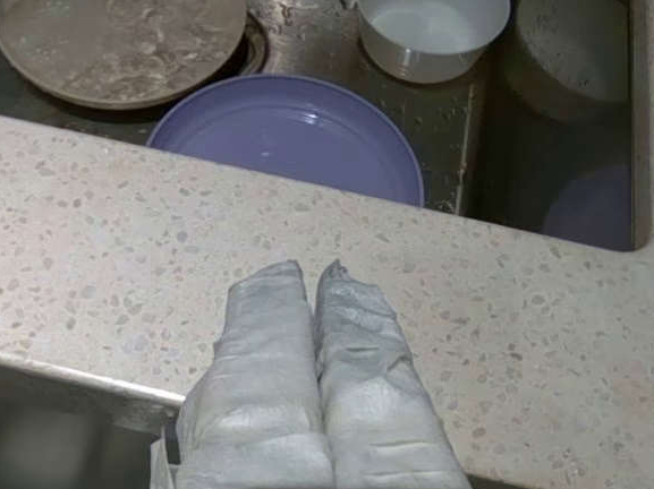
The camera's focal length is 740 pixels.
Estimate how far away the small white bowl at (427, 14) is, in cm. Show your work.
True size ≈ 11.8 cm
Endpoints: (357, 14), (509, 14)
Apparent size = 509 − 357 = 152 px
Depth = focal length × true size ÷ apparent size = 740 × 11.8 ÷ 152 = 57.4 cm
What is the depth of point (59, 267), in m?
0.256
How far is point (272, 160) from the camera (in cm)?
54.3
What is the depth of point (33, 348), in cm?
24.3
